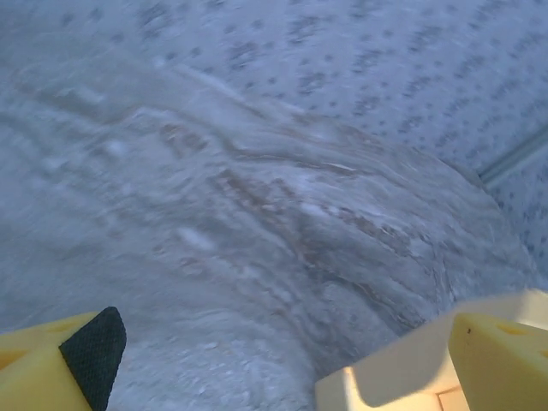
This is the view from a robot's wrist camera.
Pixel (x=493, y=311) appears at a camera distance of 161 mm.
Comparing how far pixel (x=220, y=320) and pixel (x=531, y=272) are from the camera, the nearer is pixel (x=220, y=320).
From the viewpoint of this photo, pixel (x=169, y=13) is 390 mm away.
